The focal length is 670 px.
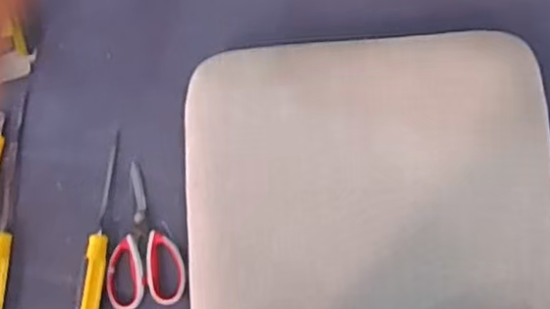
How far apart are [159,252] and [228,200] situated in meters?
0.15

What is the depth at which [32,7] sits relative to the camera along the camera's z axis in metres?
0.97

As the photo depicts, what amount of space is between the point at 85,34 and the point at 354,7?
387mm

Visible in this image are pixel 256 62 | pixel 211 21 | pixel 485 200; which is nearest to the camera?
pixel 485 200

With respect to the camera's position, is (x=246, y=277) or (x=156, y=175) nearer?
(x=246, y=277)

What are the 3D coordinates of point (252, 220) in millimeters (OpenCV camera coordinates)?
(-27, 80, 811)

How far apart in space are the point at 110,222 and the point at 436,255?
436mm

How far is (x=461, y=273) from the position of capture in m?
0.78

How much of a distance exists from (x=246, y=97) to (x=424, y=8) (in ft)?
1.04

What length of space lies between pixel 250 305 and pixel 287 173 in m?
0.17

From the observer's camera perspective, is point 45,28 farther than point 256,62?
Yes

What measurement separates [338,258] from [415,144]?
6.56 inches

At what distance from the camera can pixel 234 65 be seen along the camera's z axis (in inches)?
34.46

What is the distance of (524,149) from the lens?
78.0cm

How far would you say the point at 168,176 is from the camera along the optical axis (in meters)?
0.92

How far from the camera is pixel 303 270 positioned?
808mm

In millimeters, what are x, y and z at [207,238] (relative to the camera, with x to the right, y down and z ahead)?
(-83, 105, 827)

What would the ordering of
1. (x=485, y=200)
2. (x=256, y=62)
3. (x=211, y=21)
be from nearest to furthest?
(x=485, y=200) < (x=256, y=62) < (x=211, y=21)

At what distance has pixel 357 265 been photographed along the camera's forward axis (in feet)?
2.62

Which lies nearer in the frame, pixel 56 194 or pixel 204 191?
pixel 204 191

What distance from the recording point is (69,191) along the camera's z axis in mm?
932

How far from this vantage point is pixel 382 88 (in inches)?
32.09

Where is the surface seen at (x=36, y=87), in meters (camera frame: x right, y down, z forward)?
(-0.340, -0.095, 0.977)
